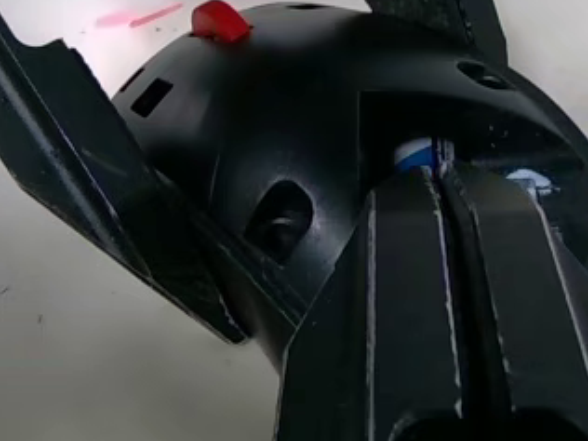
From the viewpoint of this shot, is point (216, 93) under 7 cm away?
No.

What is the depth value of point (160, 250) in centimeters?
~10.3 cm.

From where this photo was taken, how far away is point (53, 192) in centimeters?
~10.1 cm.

